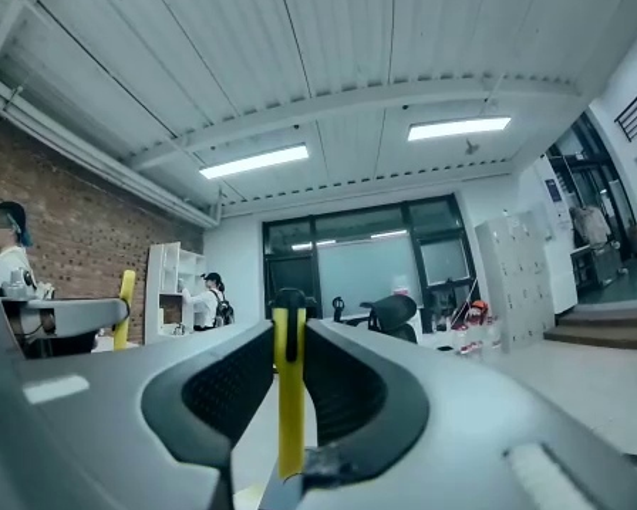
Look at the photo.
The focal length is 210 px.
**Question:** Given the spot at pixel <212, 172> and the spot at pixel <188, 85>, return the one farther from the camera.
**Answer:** the spot at pixel <212, 172>

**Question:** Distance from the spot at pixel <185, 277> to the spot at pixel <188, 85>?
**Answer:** 2.53 metres

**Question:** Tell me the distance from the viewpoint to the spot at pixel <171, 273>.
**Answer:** 2.29 metres

